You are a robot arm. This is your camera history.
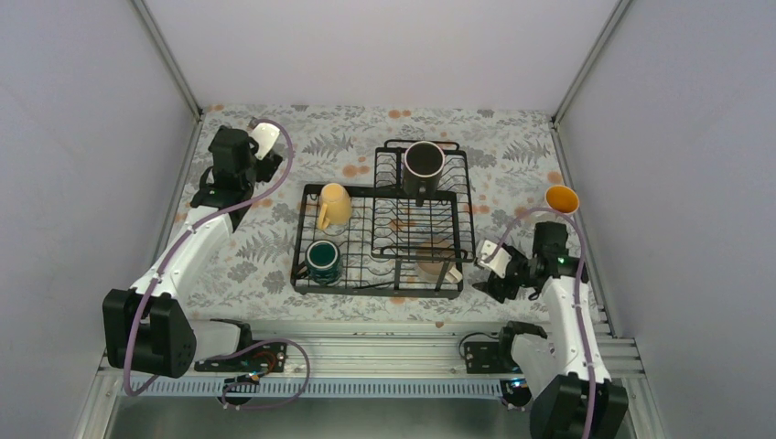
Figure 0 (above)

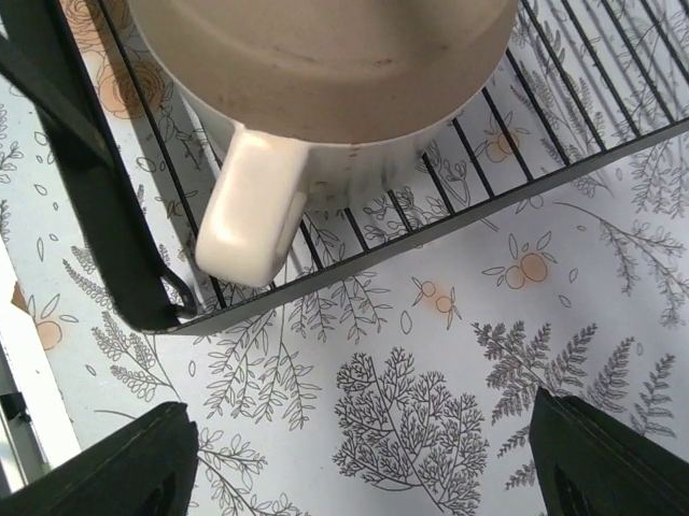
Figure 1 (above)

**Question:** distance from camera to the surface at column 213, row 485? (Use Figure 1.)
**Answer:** roughly 16.8 cm

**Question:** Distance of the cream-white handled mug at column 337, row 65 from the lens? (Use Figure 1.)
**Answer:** roughly 8.8 cm

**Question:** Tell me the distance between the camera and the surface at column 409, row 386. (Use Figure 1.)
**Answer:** roughly 18.0 cm

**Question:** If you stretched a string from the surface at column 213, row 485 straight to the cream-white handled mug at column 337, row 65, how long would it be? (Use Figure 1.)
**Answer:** roughly 15.1 cm

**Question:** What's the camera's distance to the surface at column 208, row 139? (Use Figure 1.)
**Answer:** roughly 18.8 cm

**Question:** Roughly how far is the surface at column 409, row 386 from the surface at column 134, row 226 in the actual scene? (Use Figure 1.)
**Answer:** roughly 11.5 cm

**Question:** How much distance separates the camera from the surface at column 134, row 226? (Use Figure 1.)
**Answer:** roughly 15.0 cm

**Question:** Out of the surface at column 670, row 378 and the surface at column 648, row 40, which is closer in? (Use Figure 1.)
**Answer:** the surface at column 670, row 378

